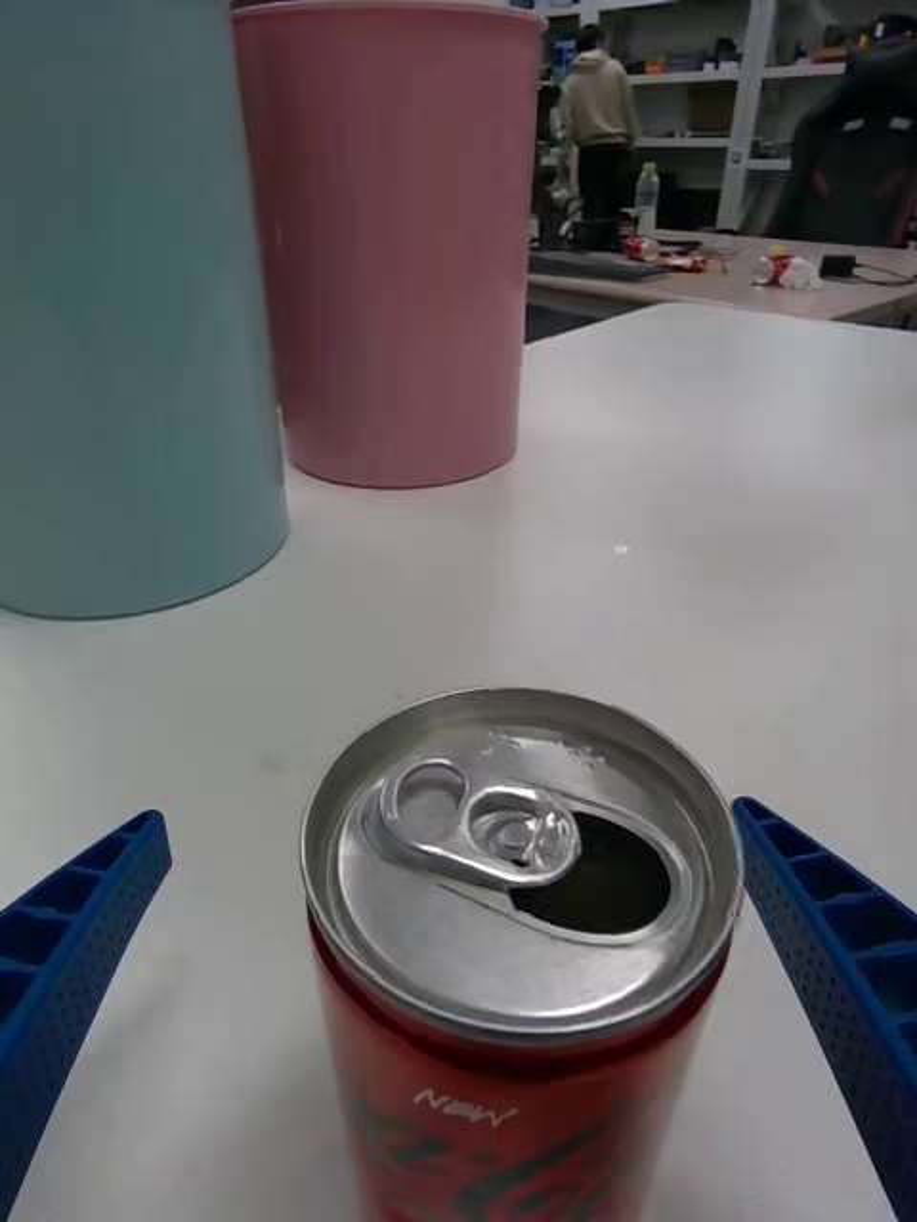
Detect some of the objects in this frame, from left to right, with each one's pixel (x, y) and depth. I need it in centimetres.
1. light blue bin: [142, 468]; 29.1 cm
2. pink bin: [392, 144]; 33.6 cm
3. red soda can: [524, 904]; 8.4 cm
4. white shelf: [553, 12]; 627.6 cm
5. black keyboard: [564, 264]; 170.8 cm
6. clear plastic bottle: [646, 199]; 218.8 cm
7. white shelf: [682, 142]; 605.7 cm
8. white shelf: [692, 77]; 582.8 cm
9. white shelf: [757, 165]; 585.1 cm
10. white shelf: [799, 69]; 544.2 cm
11. black gaming chair: [853, 176]; 263.0 cm

